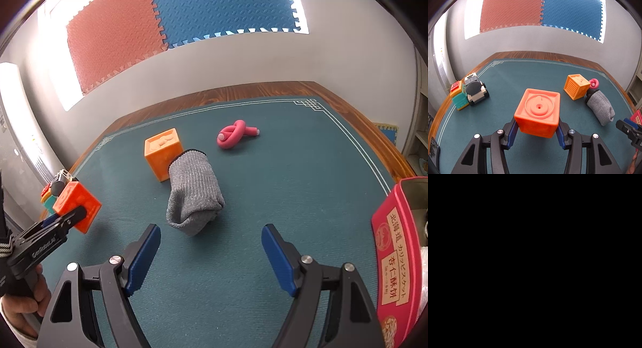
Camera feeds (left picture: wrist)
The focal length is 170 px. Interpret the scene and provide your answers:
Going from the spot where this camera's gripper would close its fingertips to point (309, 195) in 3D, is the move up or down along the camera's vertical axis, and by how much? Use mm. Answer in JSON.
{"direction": "up", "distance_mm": 21}

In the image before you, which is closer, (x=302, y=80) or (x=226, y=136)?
(x=226, y=136)

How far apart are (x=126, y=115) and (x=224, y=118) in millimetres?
608

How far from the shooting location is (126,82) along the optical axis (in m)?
0.610

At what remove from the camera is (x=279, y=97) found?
39.8cm

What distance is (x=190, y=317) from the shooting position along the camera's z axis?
0.113 metres

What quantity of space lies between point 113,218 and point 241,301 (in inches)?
8.61

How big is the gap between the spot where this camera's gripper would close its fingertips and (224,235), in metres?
0.045

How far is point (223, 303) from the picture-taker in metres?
0.118

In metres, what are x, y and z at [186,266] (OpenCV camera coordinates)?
(-0.024, 0.086, 0.153)

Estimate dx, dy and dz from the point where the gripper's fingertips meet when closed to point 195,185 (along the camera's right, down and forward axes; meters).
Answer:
(-0.014, -0.034, 0.023)

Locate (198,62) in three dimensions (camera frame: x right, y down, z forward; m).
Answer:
(-0.049, -0.491, 0.543)

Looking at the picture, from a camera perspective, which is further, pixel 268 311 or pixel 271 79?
pixel 271 79

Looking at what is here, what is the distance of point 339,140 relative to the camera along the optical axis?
22.0 centimetres

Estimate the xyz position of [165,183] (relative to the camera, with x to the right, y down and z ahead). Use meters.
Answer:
(-0.070, 0.002, 0.251)

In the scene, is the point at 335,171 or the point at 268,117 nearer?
the point at 335,171

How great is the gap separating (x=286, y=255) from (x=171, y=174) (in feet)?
0.500

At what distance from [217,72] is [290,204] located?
24.55 inches

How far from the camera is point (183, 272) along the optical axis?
0.485ft

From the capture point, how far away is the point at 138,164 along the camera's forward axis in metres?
0.316

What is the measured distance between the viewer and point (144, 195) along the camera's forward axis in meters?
0.243

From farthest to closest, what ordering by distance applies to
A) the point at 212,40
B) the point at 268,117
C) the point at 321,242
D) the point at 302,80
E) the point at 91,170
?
the point at 302,80 > the point at 212,40 > the point at 91,170 > the point at 268,117 > the point at 321,242

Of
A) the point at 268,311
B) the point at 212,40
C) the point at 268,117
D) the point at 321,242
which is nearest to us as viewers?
the point at 268,311

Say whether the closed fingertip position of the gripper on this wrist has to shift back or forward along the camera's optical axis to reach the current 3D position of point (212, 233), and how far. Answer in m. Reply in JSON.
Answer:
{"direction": "forward", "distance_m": 0.044}

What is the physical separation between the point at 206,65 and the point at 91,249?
0.705m

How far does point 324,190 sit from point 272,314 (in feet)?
0.501

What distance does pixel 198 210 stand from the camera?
14.2 centimetres
